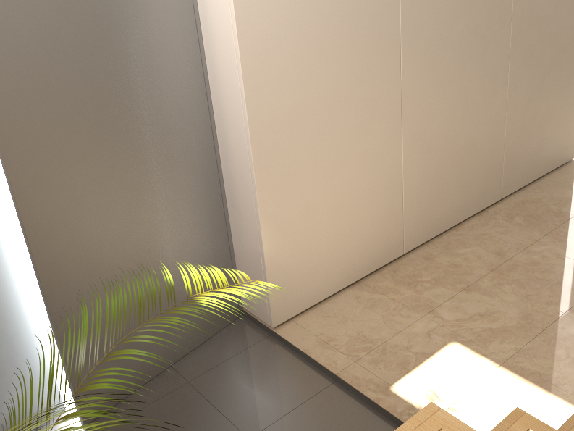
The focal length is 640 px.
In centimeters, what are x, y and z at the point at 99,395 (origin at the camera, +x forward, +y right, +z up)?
(235, -67, -64)

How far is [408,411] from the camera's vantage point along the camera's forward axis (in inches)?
86.3

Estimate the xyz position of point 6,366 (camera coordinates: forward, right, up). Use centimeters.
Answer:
(222, -94, -51)

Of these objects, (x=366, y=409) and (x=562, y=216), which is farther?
(x=562, y=216)

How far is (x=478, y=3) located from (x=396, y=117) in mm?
688

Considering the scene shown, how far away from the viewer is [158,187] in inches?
91.2

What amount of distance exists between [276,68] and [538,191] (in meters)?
2.00

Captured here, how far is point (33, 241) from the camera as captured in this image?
6.58ft

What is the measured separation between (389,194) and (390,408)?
1017 millimetres

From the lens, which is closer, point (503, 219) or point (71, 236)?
point (71, 236)

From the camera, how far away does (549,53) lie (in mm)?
3375

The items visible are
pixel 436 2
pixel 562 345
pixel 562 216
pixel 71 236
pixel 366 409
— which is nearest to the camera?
pixel 71 236

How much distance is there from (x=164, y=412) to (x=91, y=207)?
0.79 meters

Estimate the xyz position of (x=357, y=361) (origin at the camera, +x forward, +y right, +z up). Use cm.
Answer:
(245, 27, -55)

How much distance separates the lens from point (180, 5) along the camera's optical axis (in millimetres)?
2197

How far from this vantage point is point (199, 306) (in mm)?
2623

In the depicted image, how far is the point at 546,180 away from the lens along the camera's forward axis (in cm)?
370

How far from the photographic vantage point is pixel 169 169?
2.33 metres

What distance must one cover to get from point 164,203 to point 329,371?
87 cm

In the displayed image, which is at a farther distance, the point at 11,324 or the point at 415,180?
the point at 415,180

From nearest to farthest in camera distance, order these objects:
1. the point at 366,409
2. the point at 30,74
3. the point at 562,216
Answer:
the point at 30,74, the point at 366,409, the point at 562,216

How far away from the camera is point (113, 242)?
2230mm

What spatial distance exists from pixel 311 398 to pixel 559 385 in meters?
0.88
